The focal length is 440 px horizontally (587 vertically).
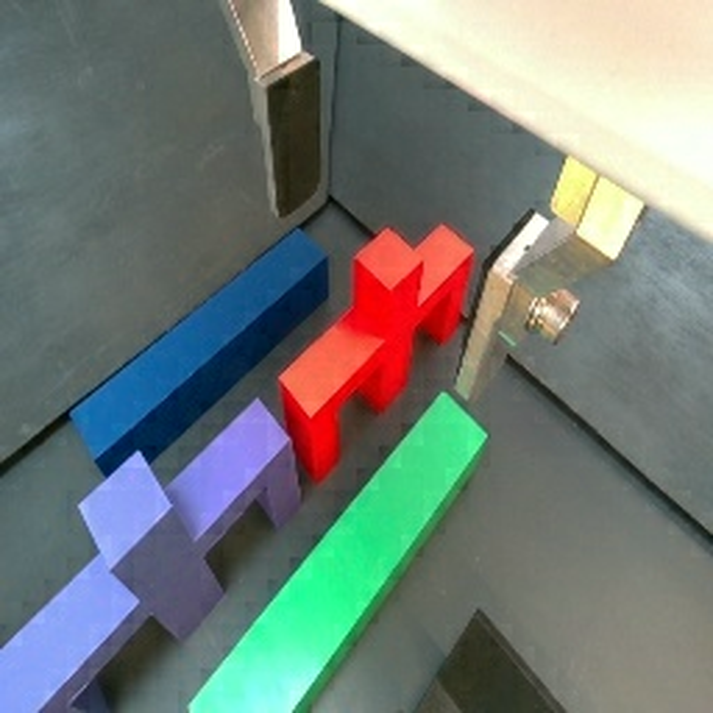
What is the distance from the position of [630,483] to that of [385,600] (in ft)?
0.607

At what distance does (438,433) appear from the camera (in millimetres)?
280

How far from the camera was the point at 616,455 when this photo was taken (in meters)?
0.313

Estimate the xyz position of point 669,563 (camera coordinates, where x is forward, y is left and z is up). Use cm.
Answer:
(27.8, -20.7, -9.9)

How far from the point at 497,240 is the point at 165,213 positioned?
269mm

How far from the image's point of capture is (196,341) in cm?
31.3

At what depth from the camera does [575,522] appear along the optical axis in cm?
29.1

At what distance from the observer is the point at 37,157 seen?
0.305m

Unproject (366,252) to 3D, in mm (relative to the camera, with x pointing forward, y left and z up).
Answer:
(263, -11, 49)

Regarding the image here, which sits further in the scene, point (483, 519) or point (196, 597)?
point (483, 519)

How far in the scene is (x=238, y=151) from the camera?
38.1cm

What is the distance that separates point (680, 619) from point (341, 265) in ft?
1.029

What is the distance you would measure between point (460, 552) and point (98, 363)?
28.2 cm

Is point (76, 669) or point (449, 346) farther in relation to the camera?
point (449, 346)

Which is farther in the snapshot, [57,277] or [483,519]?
[57,277]

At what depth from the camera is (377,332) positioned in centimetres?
27.7

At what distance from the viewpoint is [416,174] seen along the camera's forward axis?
38.5cm

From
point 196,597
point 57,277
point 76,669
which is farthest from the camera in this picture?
point 57,277

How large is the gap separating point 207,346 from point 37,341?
12.0cm

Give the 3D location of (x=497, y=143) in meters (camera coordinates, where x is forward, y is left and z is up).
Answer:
(0.327, -0.112, 0.122)

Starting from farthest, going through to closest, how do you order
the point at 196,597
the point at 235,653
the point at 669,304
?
the point at 669,304, the point at 196,597, the point at 235,653

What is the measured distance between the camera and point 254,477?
23.3 cm

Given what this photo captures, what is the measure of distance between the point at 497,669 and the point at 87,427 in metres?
0.266
